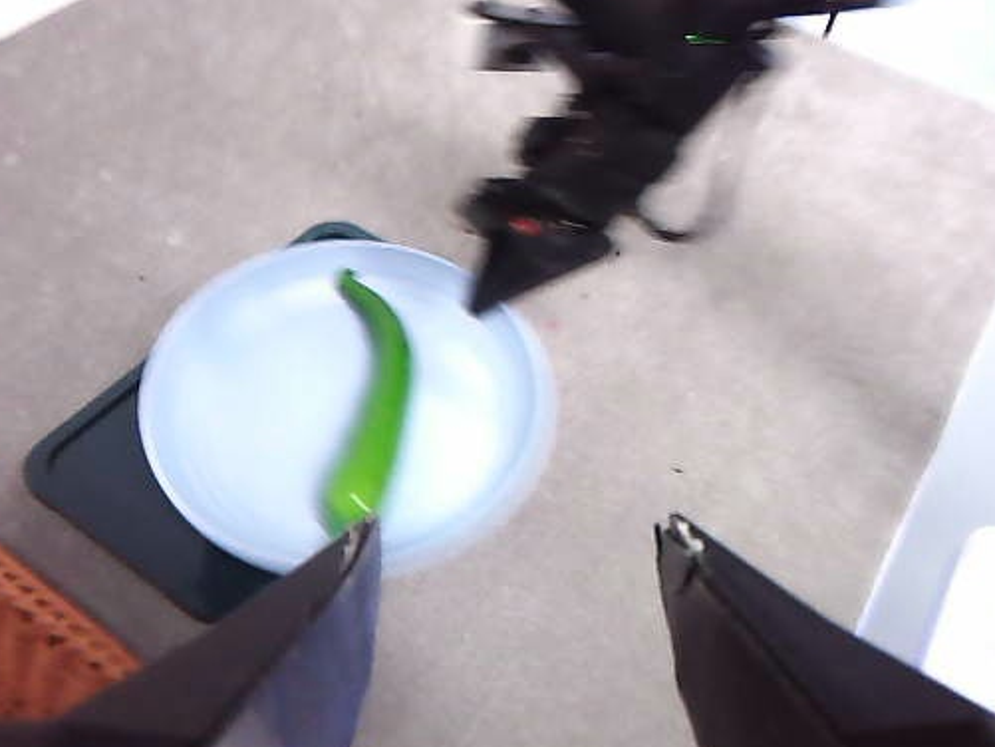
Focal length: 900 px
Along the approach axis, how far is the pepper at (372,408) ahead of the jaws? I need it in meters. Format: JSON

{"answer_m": 0.316}

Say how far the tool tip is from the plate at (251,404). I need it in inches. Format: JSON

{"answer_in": 14.2}

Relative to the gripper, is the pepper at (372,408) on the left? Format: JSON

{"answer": true}

